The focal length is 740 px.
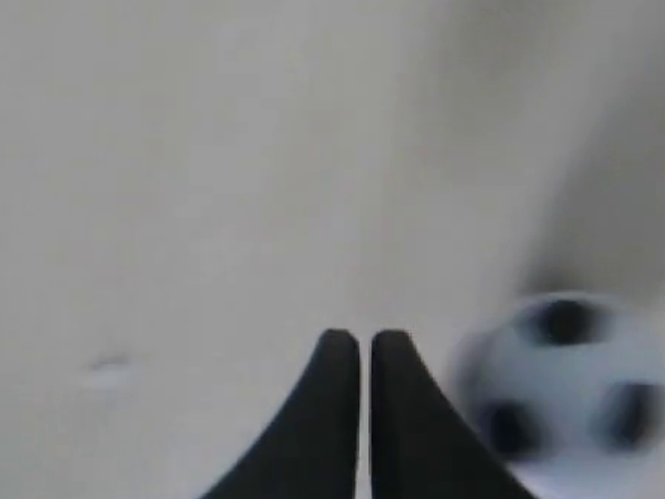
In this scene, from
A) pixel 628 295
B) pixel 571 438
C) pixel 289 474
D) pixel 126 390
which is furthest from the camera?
pixel 126 390

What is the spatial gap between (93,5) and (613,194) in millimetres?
93

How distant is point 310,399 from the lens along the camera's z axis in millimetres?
95

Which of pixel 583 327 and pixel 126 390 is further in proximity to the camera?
pixel 126 390

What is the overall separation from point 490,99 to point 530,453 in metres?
0.054

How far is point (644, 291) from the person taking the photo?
127mm

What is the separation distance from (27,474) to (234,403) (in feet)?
0.167

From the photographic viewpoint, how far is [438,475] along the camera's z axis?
78mm

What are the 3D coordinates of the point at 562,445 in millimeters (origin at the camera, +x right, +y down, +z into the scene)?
(32, 27, 103)

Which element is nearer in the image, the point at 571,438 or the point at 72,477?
the point at 571,438

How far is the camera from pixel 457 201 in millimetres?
126

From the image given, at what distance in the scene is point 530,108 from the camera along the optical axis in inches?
4.60

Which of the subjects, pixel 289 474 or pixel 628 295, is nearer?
pixel 289 474

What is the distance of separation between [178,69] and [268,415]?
0.070 m

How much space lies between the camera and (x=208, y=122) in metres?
0.129

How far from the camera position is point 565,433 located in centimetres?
10.3

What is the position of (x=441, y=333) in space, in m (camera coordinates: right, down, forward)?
(0.020, 0.015, 0.137)

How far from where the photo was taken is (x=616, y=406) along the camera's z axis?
103 millimetres

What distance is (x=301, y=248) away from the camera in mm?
135

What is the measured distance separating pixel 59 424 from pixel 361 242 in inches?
3.04

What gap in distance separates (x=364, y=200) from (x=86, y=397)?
0.073 m

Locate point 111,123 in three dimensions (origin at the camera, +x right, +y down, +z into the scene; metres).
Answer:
(-0.039, -0.022, 0.133)

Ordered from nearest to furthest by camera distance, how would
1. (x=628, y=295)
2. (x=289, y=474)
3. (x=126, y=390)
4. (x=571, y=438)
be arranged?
(x=289, y=474) → (x=571, y=438) → (x=628, y=295) → (x=126, y=390)
